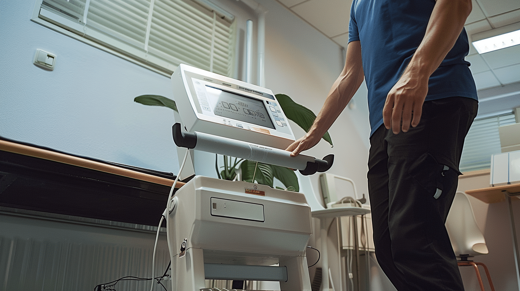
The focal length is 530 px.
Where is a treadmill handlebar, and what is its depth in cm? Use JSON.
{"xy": [250, 151], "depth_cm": 157.3}
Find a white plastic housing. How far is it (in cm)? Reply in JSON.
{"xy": [230, 108], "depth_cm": 172.6}
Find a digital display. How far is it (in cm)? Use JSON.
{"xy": [239, 107], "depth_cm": 176.6}
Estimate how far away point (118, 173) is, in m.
1.703
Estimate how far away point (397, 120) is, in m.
1.333
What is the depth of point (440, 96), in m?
1.412
